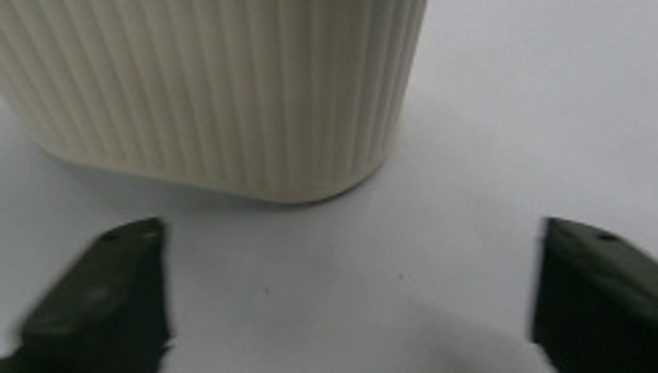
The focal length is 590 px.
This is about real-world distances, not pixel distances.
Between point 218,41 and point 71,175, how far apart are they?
0.221ft

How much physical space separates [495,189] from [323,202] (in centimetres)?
4.2

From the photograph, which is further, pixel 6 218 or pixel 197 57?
pixel 6 218

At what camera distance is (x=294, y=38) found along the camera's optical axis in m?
0.10

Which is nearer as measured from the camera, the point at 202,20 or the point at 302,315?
the point at 202,20

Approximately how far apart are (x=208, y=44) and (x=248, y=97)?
13 mm

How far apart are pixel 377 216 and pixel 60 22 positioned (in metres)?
0.08

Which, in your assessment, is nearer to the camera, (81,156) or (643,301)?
(643,301)

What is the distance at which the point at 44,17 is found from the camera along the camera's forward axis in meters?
0.10

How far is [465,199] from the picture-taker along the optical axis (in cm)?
14.1

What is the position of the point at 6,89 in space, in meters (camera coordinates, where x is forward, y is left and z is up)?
(0.123, 0.069, 0.021)

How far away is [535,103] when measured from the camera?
0.513 feet

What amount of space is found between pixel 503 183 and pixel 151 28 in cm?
8.9

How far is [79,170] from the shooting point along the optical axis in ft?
0.47

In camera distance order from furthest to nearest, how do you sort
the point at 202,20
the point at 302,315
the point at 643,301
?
the point at 302,315, the point at 202,20, the point at 643,301

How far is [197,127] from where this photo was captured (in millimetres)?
118

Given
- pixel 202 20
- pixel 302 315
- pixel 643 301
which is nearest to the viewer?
pixel 643 301

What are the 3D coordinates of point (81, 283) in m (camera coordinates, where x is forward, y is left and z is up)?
(0.073, 0.032, -0.012)

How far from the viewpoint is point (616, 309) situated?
0.07 m

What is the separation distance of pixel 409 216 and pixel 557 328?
5.6 cm

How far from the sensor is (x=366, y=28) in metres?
0.10

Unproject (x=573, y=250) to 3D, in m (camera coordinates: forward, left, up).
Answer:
(0.084, -0.035, -0.009)

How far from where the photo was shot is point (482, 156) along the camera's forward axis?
0.484 feet
